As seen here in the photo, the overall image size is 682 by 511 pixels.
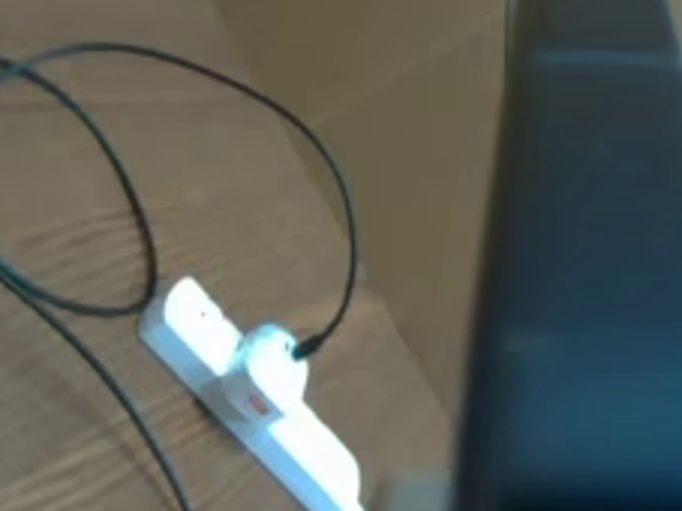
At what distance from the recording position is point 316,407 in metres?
0.798

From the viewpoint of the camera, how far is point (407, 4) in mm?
979

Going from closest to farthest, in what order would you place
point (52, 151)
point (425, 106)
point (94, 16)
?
point (52, 151), point (94, 16), point (425, 106)

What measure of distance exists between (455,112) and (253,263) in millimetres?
279

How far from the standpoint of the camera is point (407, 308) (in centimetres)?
103.2

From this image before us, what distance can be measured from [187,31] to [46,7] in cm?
20.6

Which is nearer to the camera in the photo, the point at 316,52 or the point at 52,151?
the point at 52,151

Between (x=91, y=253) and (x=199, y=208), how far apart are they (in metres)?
0.162

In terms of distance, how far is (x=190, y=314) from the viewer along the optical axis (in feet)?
2.191

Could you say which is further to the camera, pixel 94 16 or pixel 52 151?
pixel 94 16

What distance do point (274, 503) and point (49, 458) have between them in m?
0.190

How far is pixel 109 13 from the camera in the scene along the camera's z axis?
839mm

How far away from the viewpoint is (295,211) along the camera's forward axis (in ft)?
3.134

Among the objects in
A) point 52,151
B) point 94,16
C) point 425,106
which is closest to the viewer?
point 52,151

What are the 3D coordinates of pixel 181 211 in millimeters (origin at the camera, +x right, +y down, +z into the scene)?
(-116, -32, 776)

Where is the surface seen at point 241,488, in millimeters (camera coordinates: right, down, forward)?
(-64, 155, 661)

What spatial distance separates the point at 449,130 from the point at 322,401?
1.059 ft

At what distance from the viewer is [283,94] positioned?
1.041m

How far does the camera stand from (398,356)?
99.9 centimetres

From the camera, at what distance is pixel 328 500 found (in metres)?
0.706

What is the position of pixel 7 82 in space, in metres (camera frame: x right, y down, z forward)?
(-0.208, -0.109, 0.677)

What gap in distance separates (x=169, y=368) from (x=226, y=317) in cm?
10.0
